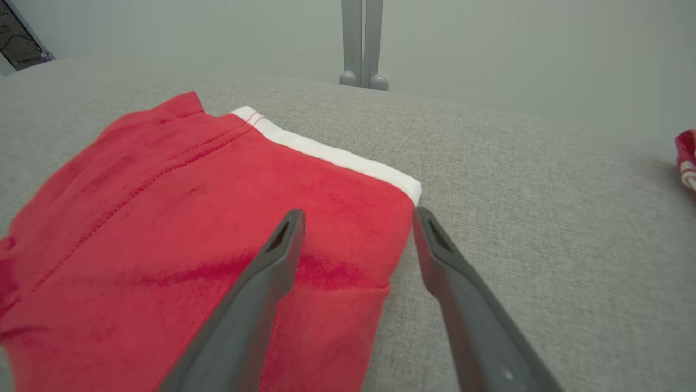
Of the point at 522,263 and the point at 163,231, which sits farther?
the point at 522,263

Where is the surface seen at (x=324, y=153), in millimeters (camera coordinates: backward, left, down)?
(-155, 13, -23)

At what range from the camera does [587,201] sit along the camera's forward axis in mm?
175

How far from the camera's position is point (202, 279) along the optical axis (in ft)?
0.354

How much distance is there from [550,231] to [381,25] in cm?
49.1

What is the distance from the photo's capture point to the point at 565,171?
0.644 feet

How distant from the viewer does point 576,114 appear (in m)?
0.513

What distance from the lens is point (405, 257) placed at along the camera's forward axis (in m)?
0.145

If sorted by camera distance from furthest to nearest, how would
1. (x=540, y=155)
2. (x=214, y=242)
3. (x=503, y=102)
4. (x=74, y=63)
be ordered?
(x=503, y=102)
(x=74, y=63)
(x=540, y=155)
(x=214, y=242)

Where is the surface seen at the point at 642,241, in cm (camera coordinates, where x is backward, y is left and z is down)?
(-15.4, -18.0, 2.9)

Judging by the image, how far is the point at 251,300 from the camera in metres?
0.069

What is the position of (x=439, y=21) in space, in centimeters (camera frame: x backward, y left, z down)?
(-46.9, -16.5, -30.7)

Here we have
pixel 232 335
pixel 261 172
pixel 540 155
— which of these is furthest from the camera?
pixel 540 155

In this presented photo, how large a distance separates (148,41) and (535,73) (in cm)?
89.7

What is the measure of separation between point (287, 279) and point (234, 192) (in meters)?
0.064

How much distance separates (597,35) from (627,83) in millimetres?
113

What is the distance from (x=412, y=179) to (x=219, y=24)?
2.156 feet

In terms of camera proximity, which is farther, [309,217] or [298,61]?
[298,61]

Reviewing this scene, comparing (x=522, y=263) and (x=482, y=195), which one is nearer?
(x=522, y=263)

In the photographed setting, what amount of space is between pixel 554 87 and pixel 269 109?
53.8cm

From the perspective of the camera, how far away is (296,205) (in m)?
0.128

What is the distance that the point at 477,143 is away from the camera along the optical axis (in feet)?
0.716

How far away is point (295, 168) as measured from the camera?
5.72 inches
